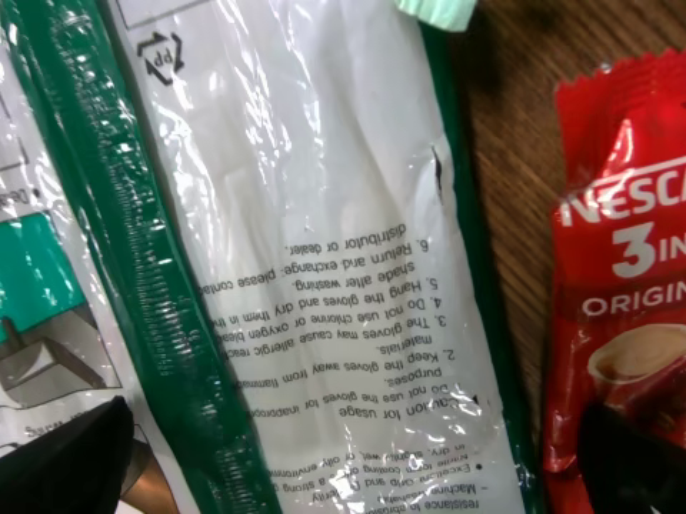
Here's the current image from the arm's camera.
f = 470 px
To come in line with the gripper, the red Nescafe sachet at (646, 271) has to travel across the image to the left.
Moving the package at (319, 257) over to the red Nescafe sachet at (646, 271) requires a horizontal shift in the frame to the right.
